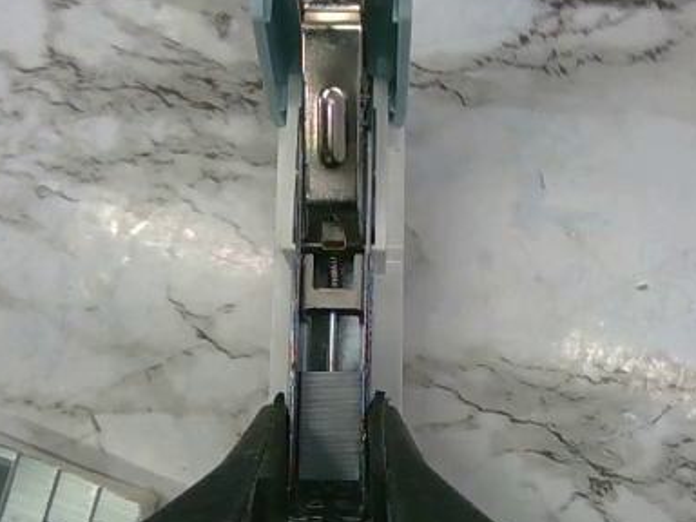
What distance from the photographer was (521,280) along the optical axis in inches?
6.98

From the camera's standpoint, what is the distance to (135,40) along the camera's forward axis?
0.694ft

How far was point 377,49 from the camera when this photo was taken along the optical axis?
0.142 meters

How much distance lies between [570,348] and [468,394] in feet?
0.089

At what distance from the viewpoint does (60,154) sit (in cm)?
20.9

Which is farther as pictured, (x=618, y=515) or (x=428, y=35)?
(x=428, y=35)

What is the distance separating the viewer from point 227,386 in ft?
0.611

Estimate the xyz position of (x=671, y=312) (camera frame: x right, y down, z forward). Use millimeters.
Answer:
(78, 12, 169)

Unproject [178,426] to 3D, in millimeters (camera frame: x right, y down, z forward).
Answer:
(-45, 44, 186)

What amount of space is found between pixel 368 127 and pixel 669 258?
8.3 centimetres

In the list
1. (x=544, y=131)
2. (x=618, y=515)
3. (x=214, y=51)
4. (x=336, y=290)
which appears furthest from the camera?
(x=214, y=51)

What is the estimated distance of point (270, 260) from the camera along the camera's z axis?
19.1cm

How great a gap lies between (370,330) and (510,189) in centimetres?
6.5

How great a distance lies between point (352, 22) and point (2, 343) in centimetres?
13.6

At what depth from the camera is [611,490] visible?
0.163 meters

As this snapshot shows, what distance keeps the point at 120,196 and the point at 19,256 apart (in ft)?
0.114

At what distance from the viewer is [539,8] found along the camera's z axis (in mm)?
191

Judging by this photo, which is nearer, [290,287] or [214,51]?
[290,287]

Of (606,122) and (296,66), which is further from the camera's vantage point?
(606,122)

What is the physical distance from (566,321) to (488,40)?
0.076 meters

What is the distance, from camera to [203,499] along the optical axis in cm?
9.4

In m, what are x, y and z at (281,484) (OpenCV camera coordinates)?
(-0.011, 0.038, 0.117)

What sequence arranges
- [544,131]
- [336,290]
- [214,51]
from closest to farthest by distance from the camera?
[336,290], [544,131], [214,51]
